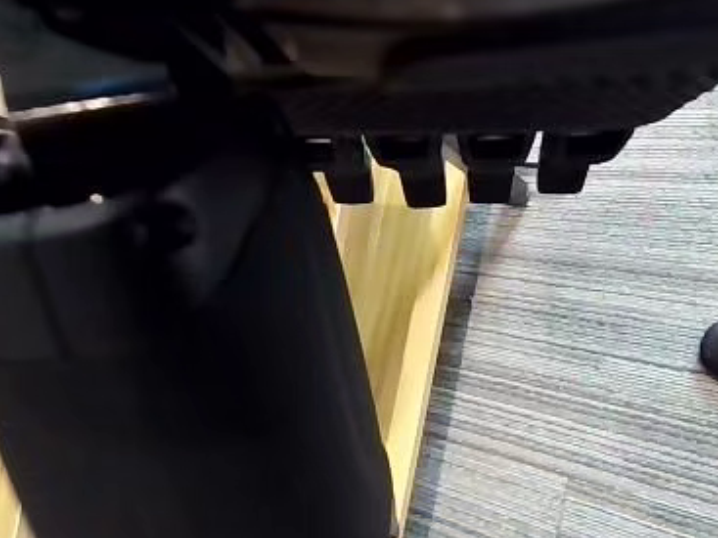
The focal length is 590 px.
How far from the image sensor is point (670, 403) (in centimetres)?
51.8

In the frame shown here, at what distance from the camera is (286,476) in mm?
57

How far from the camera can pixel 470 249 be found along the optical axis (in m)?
0.662

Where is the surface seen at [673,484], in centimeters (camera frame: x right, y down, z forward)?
(28.9, 19.8, 50.7)

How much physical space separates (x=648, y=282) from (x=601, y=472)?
0.191 meters

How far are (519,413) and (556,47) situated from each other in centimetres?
59.5

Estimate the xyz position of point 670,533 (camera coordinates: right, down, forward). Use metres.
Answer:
(0.283, 0.241, 0.502)

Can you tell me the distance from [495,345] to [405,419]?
13.6 centimetres

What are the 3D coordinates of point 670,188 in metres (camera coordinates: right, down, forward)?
(0.304, -0.079, 0.547)

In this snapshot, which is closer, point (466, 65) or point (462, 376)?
point (466, 65)

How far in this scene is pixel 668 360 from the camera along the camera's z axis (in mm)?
525

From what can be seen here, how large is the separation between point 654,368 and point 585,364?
0.213ft

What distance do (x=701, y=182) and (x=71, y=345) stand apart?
1.976 ft

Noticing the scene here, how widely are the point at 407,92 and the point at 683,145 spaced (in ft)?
1.939

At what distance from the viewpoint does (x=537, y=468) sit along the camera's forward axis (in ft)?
1.900

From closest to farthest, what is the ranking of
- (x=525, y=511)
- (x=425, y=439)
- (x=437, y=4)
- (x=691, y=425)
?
(x=437, y=4) → (x=691, y=425) → (x=525, y=511) → (x=425, y=439)

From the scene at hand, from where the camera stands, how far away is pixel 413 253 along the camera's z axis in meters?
0.570

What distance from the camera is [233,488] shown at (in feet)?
0.181

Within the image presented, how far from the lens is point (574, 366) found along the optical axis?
574 millimetres

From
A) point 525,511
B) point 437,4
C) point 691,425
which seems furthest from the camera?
point 525,511

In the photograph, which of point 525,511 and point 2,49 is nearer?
point 2,49

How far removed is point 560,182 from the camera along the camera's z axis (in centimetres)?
11.4

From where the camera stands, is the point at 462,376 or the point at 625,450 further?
the point at 462,376
